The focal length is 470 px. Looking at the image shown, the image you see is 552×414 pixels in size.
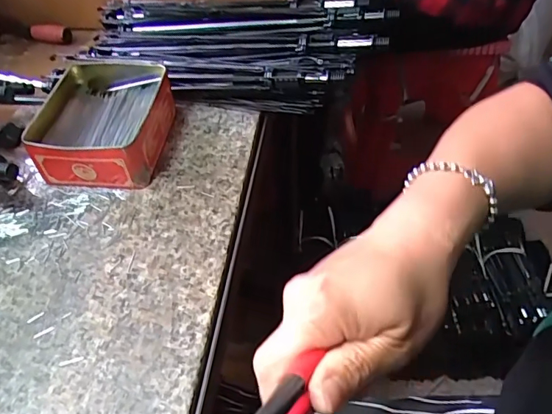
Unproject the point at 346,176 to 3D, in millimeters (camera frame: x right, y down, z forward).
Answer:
(232, -101, 1543)

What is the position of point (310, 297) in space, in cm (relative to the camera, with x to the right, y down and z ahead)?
(1.6, 4.1, 21.1)

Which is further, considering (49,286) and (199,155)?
(199,155)

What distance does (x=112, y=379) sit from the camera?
29.5 cm

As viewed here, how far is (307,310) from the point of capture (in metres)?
0.208

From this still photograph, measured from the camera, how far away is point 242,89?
1.443ft

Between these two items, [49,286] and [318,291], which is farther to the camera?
[49,286]

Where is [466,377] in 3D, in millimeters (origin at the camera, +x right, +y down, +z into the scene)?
(435, 388, 1063)

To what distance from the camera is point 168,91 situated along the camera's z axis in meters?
0.442

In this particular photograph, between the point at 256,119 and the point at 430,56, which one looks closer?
the point at 256,119

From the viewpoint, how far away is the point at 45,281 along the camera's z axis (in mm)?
346

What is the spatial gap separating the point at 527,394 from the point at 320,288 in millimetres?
180

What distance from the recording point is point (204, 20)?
49.4cm

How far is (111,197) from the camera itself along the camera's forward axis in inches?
15.67

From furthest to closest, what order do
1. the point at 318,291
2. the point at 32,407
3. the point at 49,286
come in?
the point at 49,286 → the point at 32,407 → the point at 318,291

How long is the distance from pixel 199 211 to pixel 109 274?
3.36 inches

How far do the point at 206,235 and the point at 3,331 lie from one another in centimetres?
15.4

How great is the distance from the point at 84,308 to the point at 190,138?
7.24 inches

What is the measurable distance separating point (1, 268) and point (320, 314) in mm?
274

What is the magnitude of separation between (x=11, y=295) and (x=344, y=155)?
121.8 cm

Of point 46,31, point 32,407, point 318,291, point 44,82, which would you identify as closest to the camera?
point 318,291

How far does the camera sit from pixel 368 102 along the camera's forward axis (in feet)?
4.424

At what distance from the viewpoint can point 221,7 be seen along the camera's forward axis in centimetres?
49.8
